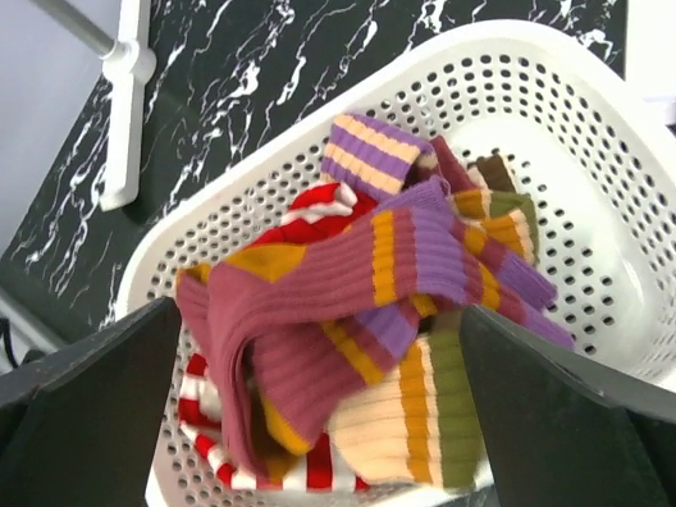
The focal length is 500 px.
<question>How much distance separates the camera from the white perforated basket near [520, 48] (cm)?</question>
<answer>around 30.1 cm</answer>
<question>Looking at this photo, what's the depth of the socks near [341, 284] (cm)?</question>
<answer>around 24.7 cm</answer>
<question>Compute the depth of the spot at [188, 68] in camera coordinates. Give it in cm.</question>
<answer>around 54.4 cm</answer>
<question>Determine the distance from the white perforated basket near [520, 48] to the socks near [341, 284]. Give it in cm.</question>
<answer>around 18.3 cm</answer>
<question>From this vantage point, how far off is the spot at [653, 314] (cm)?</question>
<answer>around 29.3 cm</answer>
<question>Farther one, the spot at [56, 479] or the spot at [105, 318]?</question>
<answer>the spot at [105, 318]</answer>
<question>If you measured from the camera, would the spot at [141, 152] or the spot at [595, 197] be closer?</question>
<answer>the spot at [595, 197]</answer>
